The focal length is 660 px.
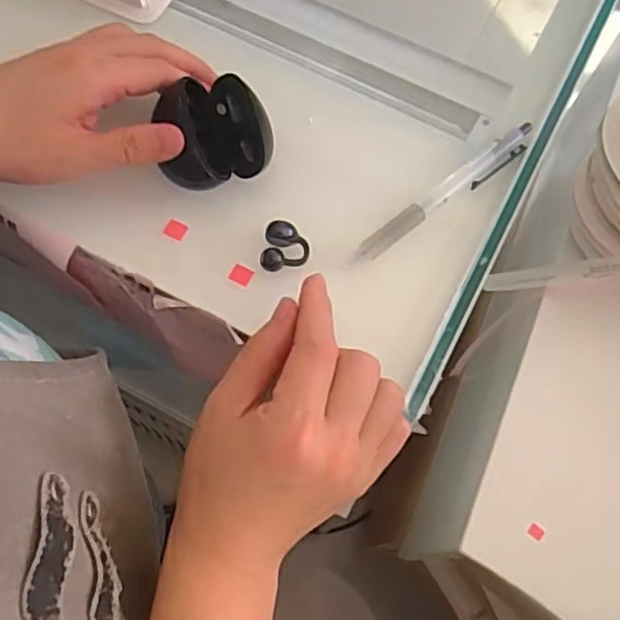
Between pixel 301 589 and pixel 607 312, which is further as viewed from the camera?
pixel 301 589

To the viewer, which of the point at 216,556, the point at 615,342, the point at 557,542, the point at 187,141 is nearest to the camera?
the point at 216,556

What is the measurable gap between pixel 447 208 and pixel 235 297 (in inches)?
5.14

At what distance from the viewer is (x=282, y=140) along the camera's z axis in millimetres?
386

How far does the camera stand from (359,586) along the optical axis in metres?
1.341

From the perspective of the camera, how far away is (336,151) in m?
0.394

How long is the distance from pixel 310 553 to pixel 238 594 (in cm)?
117.1

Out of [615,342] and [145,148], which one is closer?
[145,148]

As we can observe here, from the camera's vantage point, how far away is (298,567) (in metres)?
1.385

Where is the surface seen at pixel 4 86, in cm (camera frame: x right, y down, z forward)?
(-15.2, -11.1, 32.8)

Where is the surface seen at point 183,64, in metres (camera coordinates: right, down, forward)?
(-0.072, -0.140, 0.377)

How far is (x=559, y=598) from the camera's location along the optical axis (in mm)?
532

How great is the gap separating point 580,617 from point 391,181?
39.0 cm

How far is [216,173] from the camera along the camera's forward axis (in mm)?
354

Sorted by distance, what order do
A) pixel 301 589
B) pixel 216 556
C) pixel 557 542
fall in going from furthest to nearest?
pixel 301 589 > pixel 557 542 > pixel 216 556

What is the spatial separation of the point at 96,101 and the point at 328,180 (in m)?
0.133

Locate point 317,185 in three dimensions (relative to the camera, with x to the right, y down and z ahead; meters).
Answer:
(0.004, -0.072, 0.382)

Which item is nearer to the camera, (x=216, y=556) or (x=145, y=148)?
(x=216, y=556)

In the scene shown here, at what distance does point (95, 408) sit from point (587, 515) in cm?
44.5

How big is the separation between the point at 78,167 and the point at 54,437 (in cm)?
14.6

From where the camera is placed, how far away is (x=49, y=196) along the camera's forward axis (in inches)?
14.41

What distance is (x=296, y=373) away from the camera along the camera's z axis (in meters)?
0.283

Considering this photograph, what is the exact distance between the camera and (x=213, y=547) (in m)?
0.285
